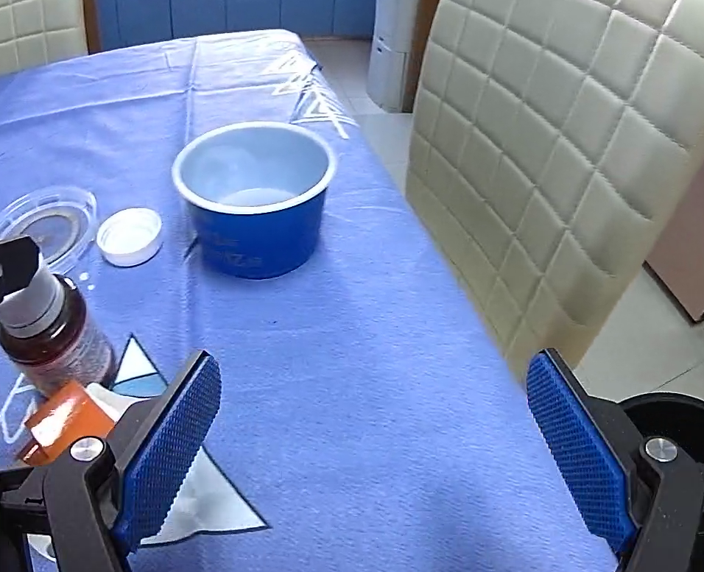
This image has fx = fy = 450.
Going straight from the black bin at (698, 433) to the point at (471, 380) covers 24.0 cm.
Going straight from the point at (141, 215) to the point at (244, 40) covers 37.2 cm.
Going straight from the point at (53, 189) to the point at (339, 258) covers 22.3 cm.
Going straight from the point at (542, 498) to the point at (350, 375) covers 10.1 cm.
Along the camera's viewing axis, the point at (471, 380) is 20.4 cm out.
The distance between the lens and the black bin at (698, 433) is 27.0 cm.
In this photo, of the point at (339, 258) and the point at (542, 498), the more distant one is the point at (339, 258).
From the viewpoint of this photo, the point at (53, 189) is 27.9 cm away.
